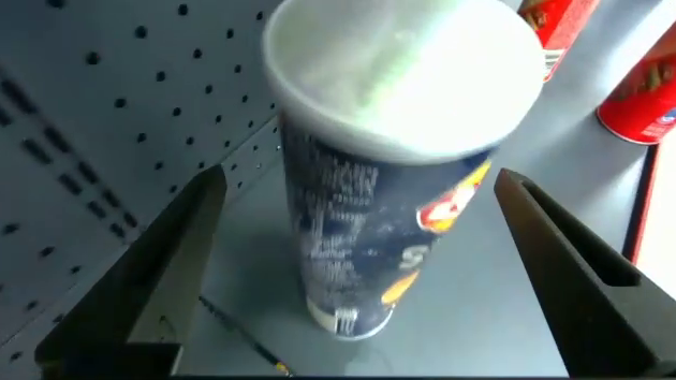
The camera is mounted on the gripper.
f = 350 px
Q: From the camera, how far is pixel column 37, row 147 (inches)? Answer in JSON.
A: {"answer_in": 6.3}
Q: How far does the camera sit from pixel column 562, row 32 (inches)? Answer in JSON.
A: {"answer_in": 14.2}
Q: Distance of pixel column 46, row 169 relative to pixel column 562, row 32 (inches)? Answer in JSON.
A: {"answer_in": 17.3}
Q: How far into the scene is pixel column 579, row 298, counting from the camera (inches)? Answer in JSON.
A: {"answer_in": 3.4}
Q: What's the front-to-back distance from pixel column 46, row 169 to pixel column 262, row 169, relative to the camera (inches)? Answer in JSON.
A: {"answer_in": 5.9}
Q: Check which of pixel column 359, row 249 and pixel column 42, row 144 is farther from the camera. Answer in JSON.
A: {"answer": "pixel column 42, row 144"}
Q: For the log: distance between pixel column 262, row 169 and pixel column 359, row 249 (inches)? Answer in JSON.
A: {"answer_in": 8.3}
